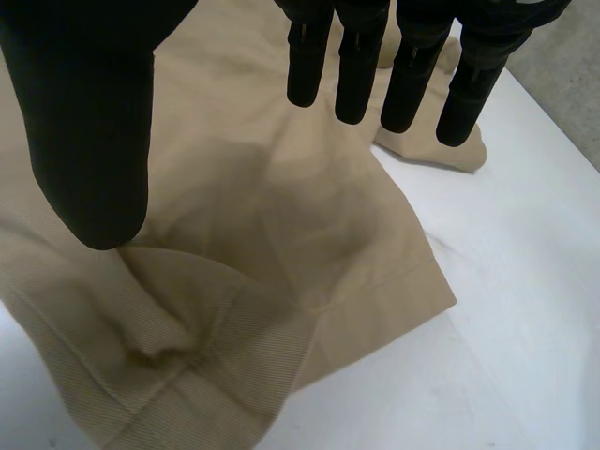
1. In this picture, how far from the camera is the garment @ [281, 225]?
23.4 centimeters
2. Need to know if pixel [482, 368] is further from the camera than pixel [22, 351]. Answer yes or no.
yes
